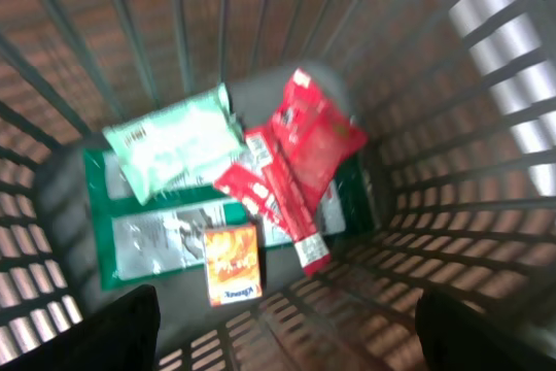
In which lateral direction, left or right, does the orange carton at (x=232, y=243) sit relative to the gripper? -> left
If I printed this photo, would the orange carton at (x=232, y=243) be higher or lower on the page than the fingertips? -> higher
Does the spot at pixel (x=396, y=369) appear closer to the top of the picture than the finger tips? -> no
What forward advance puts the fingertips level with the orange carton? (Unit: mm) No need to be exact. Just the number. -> 193
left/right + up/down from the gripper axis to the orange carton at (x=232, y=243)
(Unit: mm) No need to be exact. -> left by 51, down by 119
